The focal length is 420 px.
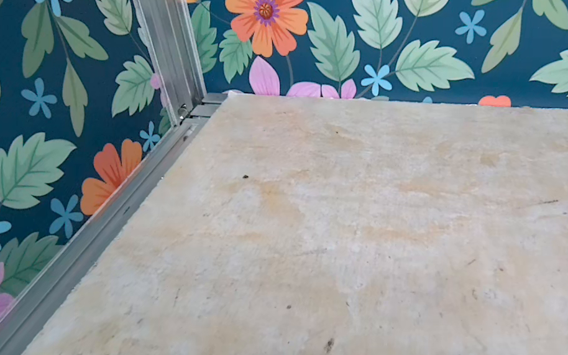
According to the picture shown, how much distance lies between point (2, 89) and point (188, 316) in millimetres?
206

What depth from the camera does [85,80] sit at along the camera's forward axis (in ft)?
1.278

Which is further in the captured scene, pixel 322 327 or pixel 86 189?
pixel 86 189

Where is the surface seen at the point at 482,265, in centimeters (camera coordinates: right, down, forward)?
(12.4, 5.2, 24.3)

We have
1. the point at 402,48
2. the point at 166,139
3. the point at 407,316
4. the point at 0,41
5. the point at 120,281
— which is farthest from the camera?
the point at 166,139

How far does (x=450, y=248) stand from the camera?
0.847ft

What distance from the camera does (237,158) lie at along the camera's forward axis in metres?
0.381

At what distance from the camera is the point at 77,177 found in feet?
1.262

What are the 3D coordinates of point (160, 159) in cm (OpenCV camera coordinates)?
(-12.0, -1.4, 44.1)

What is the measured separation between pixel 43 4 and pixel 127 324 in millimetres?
240

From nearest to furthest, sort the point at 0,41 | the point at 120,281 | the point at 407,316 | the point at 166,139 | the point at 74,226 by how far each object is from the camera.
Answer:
the point at 407,316
the point at 120,281
the point at 0,41
the point at 74,226
the point at 166,139

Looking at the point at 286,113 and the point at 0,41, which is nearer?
the point at 0,41

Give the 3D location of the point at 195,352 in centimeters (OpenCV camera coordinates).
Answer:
(-4.7, 8.9, 22.8)

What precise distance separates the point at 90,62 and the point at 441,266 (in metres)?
0.330

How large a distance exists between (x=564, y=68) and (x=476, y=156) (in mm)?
148

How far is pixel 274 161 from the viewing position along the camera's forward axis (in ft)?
1.206

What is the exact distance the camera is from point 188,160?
387 millimetres

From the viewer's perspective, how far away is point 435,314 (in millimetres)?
221

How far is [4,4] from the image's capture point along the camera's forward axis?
1.059 feet

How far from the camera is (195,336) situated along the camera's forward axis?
23.5 centimetres

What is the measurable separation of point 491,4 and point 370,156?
0.182 meters

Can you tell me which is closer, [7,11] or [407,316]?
[407,316]

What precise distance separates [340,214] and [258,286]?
80mm
